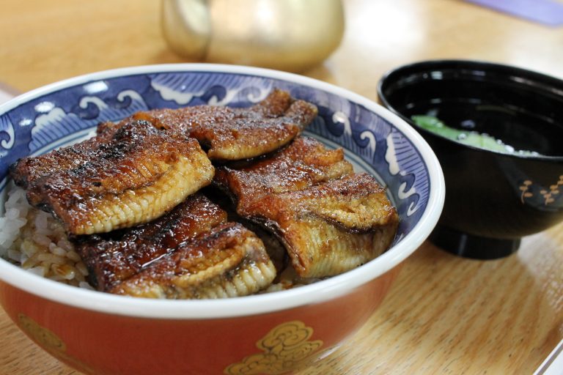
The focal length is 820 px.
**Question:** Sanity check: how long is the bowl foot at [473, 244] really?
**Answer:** 4.9 cm

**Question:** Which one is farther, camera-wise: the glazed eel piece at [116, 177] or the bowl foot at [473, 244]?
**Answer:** the bowl foot

